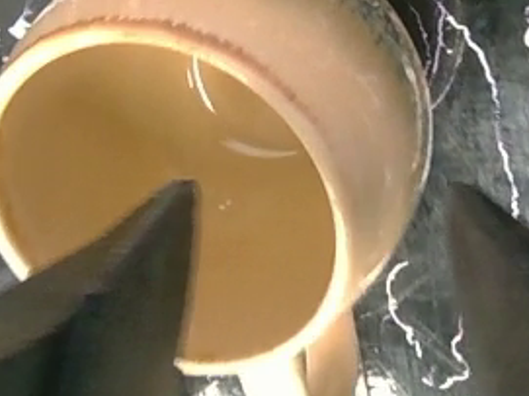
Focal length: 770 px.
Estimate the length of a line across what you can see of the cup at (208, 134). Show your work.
Real size ≈ 9.0 cm
Edges: (32, 23), (394, 251)
Size in pixels = √((394 - 32)² + (251 - 23)²) = 428 px
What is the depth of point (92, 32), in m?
0.146
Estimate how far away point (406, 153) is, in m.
0.167
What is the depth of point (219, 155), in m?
0.230
